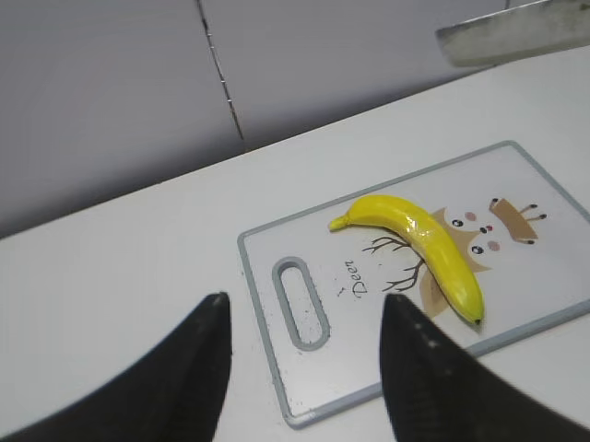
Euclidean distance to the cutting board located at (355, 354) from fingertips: 13.0 in
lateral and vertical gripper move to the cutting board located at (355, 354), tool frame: 2.0 in right / 8.2 in down
